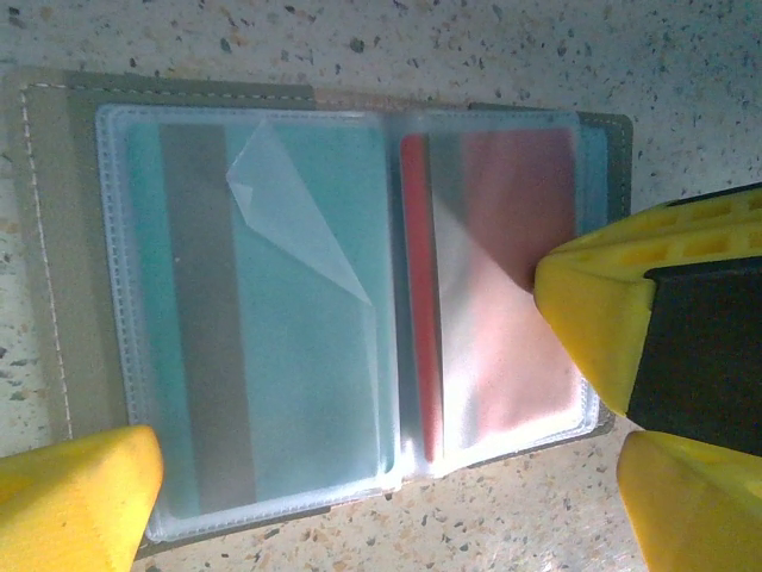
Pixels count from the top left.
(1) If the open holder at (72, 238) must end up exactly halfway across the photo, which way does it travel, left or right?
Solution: Right
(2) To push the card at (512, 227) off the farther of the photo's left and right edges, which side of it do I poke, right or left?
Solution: Right
